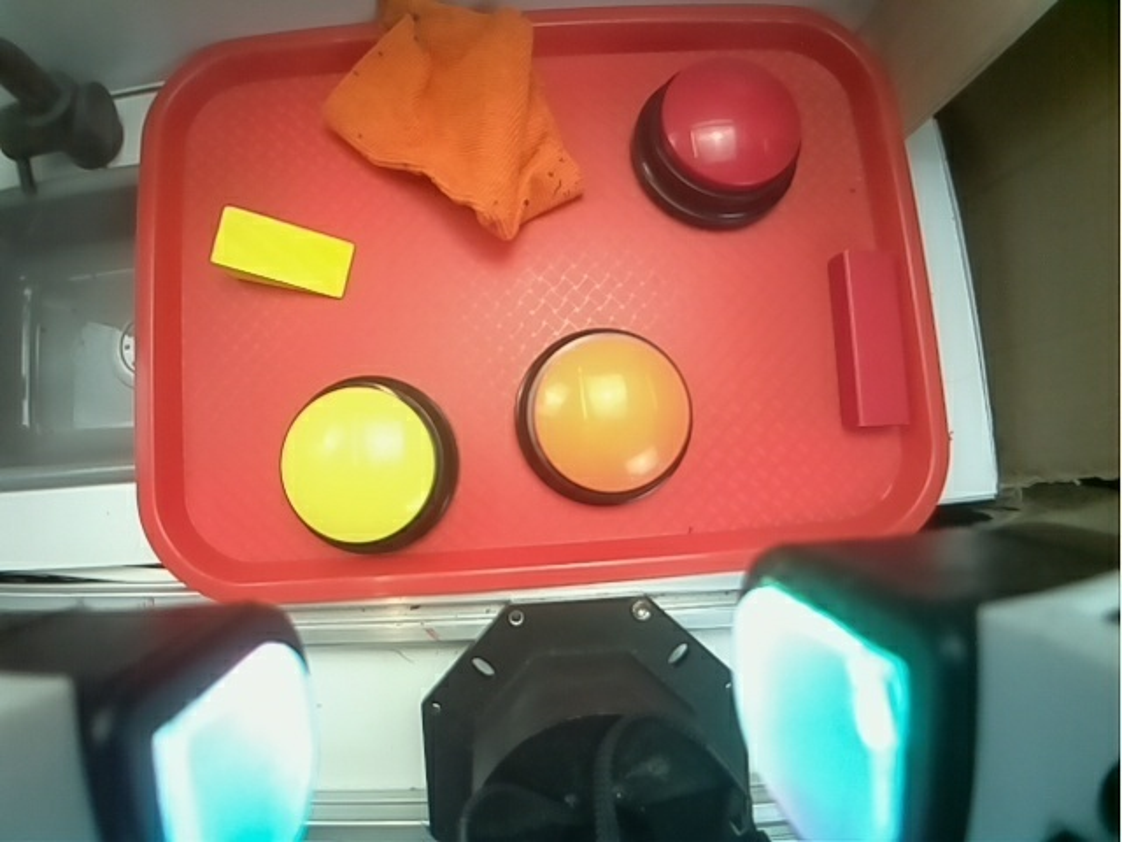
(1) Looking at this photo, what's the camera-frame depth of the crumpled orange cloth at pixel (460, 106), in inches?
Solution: 11 in
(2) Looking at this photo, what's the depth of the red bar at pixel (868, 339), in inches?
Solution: 11 in
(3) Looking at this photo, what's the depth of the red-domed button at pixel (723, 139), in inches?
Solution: 11 in
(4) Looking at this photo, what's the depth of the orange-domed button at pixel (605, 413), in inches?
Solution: 10 in
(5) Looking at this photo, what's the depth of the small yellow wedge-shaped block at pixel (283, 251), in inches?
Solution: 11 in
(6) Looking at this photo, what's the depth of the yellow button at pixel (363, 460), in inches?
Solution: 10 in
